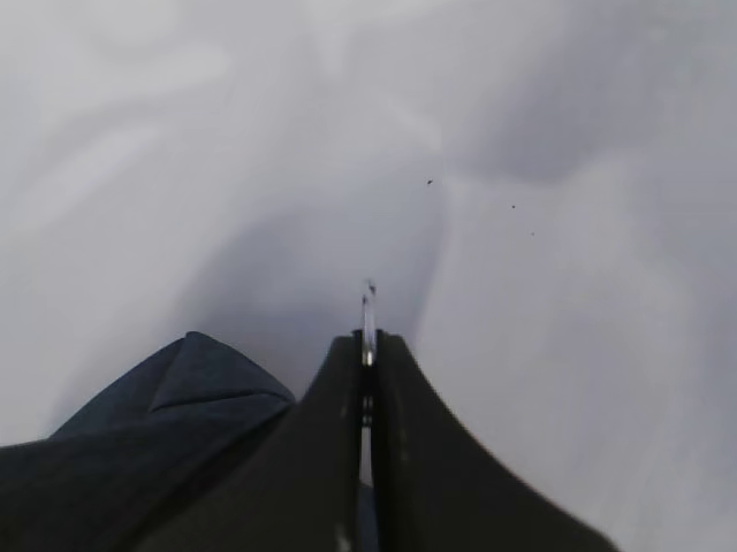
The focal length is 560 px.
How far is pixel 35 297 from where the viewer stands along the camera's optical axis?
0.266 m

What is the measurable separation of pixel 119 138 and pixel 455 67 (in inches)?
6.32

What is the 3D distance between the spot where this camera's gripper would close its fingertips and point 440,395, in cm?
11.3

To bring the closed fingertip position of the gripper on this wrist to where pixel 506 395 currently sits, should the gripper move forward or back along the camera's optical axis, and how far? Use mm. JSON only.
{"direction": "forward", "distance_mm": 100}

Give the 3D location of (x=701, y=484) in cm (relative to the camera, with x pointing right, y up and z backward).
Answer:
(11.8, -8.2, -20.3)

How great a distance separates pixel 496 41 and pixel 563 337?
12.6cm

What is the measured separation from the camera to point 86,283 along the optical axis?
0.864ft

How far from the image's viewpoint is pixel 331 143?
0.250m

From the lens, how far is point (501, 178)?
0.764ft

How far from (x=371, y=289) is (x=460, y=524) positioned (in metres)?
0.178

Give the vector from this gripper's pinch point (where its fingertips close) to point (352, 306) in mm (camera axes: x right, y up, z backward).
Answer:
(-6, 4, -117)

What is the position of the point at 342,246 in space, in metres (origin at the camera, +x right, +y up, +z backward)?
(-0.012, 0.004, -0.243)

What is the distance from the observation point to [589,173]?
226 mm

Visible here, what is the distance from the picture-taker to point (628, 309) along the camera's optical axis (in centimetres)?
21.7

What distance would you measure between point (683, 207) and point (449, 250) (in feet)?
0.294

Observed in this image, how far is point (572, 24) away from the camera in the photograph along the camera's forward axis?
236 mm

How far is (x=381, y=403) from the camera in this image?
9.3cm

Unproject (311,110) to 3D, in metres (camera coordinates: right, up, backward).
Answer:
(-0.027, 0.065, -0.254)

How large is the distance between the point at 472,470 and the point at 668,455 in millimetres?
172

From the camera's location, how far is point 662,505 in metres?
0.205

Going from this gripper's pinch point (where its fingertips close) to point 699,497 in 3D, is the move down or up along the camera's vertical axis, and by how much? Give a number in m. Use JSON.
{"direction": "down", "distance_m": 0.061}

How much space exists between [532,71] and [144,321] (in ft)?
0.658
